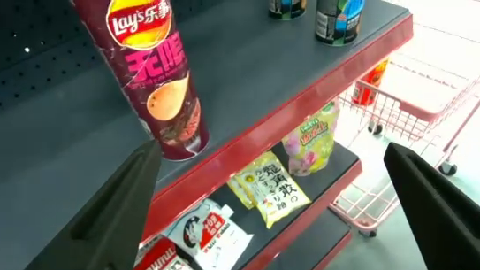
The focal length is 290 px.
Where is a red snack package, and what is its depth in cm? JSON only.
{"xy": [131, 25], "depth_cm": 21.7}
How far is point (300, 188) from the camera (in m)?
0.775
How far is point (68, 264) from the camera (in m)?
0.071
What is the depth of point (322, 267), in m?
1.073
